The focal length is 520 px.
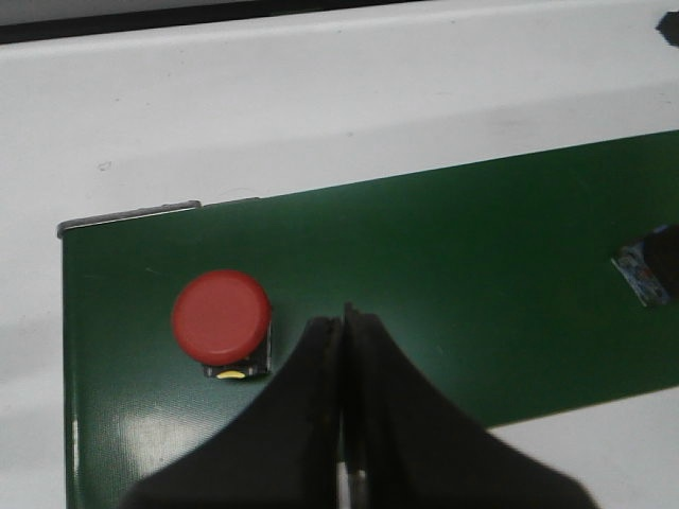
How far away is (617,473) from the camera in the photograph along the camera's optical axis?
327 millimetres

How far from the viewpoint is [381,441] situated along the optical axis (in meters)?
0.075

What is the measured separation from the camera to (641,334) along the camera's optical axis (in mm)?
284

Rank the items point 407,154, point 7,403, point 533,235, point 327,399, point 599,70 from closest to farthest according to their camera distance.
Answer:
point 327,399 → point 533,235 → point 7,403 → point 407,154 → point 599,70

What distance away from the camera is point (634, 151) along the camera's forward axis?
1.056ft

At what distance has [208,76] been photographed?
1.332ft

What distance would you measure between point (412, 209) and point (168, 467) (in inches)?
9.92

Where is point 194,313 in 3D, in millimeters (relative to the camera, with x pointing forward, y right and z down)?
(213, -59, 34)

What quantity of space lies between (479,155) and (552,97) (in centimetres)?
8.2

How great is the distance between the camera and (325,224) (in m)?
0.297

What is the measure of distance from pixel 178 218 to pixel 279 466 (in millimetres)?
248

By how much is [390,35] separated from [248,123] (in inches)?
5.50

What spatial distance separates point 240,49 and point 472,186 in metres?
0.224

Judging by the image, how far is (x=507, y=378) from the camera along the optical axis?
0.273m

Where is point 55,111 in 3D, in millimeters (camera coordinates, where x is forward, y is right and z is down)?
(389, -211, -88)

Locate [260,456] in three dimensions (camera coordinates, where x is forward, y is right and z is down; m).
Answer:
(0.064, -0.010, 0.028)

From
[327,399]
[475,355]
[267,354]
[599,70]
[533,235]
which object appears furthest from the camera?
[599,70]

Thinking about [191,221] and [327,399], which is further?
[191,221]

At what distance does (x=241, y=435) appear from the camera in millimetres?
70

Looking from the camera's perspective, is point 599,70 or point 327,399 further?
point 599,70

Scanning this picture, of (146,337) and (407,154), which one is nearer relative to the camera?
(146,337)

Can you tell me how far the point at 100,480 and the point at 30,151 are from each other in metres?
0.244

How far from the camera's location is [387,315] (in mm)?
282
